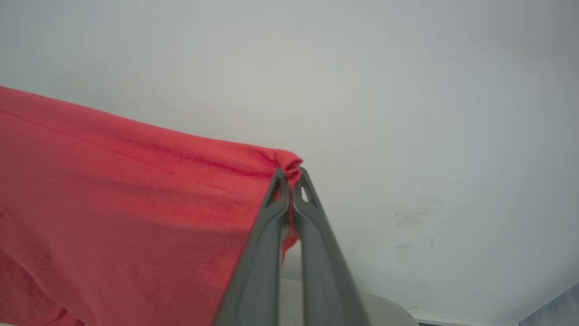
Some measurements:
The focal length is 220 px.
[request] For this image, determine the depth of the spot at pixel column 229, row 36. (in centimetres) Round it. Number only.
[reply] 34
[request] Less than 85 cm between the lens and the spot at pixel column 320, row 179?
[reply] Yes.
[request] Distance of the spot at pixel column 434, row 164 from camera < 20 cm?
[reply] No.
